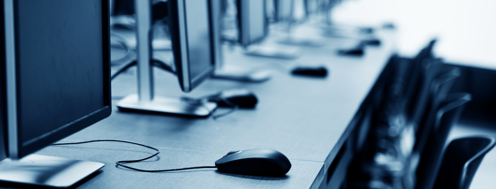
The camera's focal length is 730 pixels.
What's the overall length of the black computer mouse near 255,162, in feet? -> 0.4 feet
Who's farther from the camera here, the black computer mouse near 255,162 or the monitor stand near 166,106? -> the monitor stand
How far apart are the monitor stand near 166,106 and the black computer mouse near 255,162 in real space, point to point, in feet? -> 1.3 feet
